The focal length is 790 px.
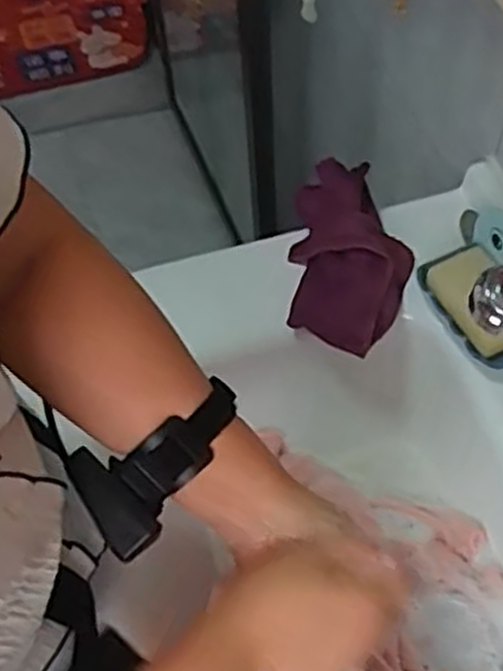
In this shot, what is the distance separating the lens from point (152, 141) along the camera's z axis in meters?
1.91

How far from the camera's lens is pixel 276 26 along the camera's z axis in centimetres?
113.5

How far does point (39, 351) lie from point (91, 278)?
5.2 centimetres

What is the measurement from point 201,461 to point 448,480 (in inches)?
13.24

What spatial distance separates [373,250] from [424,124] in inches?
11.29

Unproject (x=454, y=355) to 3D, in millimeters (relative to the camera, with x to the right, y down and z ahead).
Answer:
(185, 18, 701)

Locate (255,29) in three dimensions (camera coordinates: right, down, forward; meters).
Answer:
(0.011, -0.431, 1.166)

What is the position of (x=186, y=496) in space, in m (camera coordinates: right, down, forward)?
(-0.039, 0.099, 0.485)

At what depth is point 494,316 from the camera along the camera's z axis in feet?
1.71

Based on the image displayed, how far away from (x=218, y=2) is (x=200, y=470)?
1668 mm

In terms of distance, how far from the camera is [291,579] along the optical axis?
1.423ft

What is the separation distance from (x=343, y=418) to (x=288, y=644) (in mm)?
347

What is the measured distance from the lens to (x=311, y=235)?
0.74m

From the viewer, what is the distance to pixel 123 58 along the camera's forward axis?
6.774 feet

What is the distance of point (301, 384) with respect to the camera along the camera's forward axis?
29.93 inches

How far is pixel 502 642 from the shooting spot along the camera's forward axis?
2.121 feet

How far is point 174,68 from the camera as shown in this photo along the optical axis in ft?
6.24

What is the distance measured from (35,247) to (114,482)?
14.2 cm
